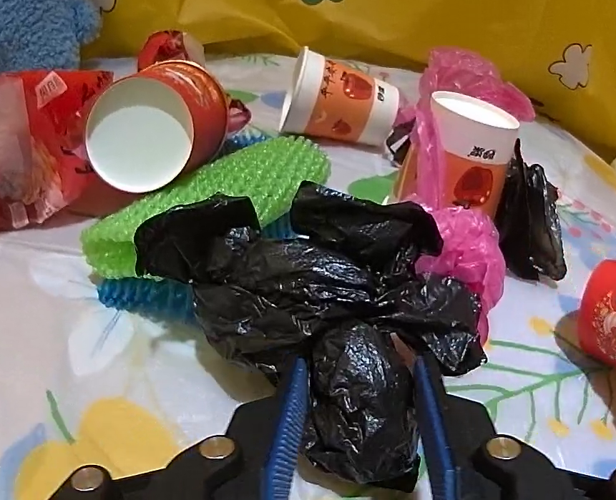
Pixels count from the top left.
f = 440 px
Input: What's the distance from my viewpoint to the spot at pixel 536,289?
Output: The camera is 23.0 centimeters from the spot at pixel 536,289.
Input: Answer this for the image: the spot at pixel 303,297 closer to the camera than the spot at pixel 614,304?
Output: Yes.
Input: Which is farther out, the spot at pixel 235,51 or the spot at pixel 499,459?
Output: That's the spot at pixel 235,51.
Input: How far away from the viewer does the spot at pixel 75,53 sit?
Output: It's 33.8 centimeters away.
Input: Give the depth of the spot at pixel 304,61 relative to the camera.
Output: It's 29.4 centimeters away.
Input: Give an estimate of the distance between the spot at pixel 75,53 and the spot at pixel 303,297.
Output: I get 36.5 centimeters.
